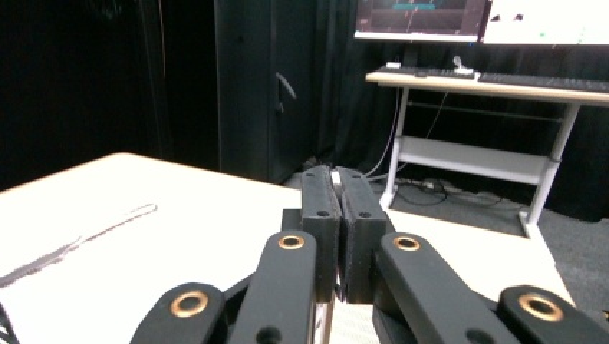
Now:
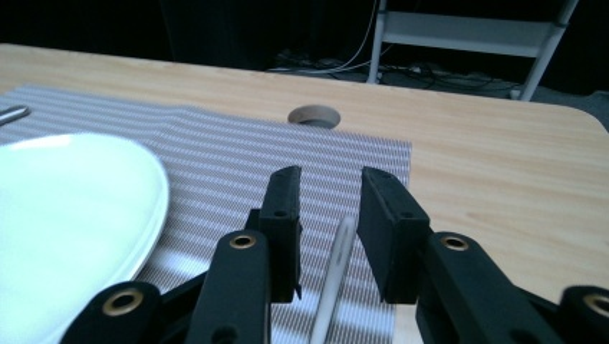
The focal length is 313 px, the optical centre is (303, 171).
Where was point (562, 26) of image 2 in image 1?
[556, 161]
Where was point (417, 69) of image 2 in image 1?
[430, 185]
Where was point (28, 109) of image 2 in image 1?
[156, 206]
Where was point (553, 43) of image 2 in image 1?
[551, 174]
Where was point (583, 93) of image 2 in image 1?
[591, 220]
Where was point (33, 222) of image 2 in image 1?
[177, 282]
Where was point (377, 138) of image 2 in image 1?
hidden
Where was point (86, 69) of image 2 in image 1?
[187, 178]
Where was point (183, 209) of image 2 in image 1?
hidden
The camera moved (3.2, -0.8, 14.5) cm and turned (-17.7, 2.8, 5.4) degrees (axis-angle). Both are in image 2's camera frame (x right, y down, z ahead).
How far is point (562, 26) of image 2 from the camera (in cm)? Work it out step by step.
Match in image 1: (556, 161)
Lens distortion: small
With the camera's turn undone = (556, 161) rotated by (17.7, -2.8, -5.4) degrees = (542, 38)
Shift in x = 542 - 562 = -20 px
Pixels from centre = 542 - 303 = 239 px
Depth = (focal length * move right - pixels from centre * move ahead) / shift = (313 * 3.2 - 239 * 14.5) / (-20) = (1001.6 - 3465.5) / (-20) = -2463.9 / (-20) = 123.2 cm
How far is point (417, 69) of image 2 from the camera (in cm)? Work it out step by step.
Match in image 1: (430, 185)
Lens distortion: small
With the camera's turn undone = (430, 185) rotated by (17.7, -2.8, -5.4) degrees = (413, 75)
Shift in y = 75 - 69 = 6 px, too small to triangulate
Depth by eye ≈ 182.4 cm
